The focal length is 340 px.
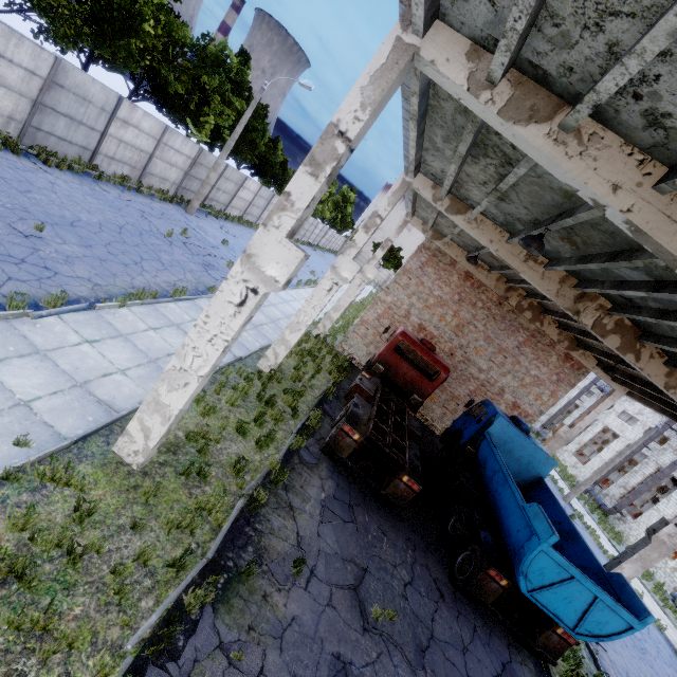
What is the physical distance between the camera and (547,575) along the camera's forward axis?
775cm

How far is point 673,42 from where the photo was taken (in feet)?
8.74

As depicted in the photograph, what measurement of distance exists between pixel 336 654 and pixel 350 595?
116cm

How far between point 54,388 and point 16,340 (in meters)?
1.35

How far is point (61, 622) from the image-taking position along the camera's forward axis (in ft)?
13.1

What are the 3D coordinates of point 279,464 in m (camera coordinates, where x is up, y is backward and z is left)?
(-2.97, -7.96, 1.38)

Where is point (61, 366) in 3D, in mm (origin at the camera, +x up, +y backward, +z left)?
(-556, -6711, 5484)

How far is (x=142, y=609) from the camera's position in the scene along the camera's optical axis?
14.9 feet

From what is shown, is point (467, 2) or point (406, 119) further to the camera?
point (406, 119)

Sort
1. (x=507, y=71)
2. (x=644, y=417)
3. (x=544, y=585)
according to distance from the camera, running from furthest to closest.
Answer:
(x=644, y=417) > (x=544, y=585) > (x=507, y=71)

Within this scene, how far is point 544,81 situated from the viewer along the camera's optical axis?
3.85 metres

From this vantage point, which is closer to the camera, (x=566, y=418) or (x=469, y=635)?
(x=469, y=635)

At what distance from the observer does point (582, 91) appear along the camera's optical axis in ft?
11.9

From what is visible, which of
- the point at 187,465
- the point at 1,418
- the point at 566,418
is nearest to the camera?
the point at 1,418

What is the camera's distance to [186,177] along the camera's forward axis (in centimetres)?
2167

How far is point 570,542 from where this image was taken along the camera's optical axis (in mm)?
10078

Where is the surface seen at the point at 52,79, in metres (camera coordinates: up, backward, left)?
(9.74, -12.74, 10.77)

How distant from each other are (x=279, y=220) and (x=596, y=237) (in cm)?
605

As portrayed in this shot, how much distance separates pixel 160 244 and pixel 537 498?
1806 cm

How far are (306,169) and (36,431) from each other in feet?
19.3

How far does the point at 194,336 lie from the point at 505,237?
28.5ft

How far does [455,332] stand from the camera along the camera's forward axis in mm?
17812

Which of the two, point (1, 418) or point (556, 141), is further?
point (1, 418)
